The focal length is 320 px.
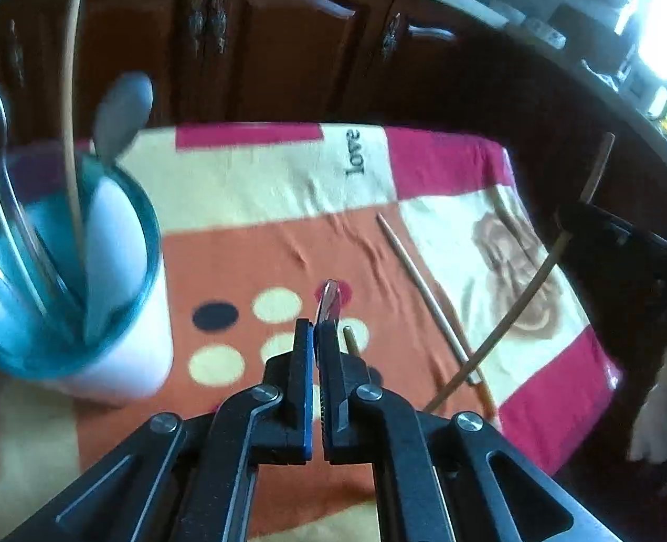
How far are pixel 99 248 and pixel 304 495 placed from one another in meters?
0.20

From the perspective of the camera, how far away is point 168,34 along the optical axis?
44.3 cm

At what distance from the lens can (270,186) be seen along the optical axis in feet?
1.05

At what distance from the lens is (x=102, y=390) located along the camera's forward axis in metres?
0.13

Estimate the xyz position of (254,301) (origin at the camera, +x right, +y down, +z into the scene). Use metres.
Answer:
(-0.066, 0.026, 0.263)

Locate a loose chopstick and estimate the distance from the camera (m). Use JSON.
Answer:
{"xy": [422, 288], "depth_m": 0.316}

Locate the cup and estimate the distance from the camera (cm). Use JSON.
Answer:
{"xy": [112, 331], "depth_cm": 10.9}

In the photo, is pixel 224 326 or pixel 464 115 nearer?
pixel 224 326

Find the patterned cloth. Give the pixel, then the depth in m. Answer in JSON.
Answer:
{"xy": [264, 203], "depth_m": 0.316}

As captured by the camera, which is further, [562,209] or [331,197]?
[331,197]

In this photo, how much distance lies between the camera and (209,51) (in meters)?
0.51

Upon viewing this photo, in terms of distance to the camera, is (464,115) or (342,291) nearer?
(342,291)

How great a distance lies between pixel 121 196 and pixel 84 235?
0.07 meters

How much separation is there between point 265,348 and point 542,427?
288mm

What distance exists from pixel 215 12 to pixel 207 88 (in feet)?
0.59

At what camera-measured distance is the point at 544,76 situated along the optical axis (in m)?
0.60

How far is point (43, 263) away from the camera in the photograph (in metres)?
0.13

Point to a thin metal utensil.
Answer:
[328, 301]

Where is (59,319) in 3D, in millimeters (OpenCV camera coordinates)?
(-163, 32, 141)

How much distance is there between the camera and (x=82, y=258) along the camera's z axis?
15.1 cm

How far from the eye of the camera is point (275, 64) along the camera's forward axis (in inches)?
23.68
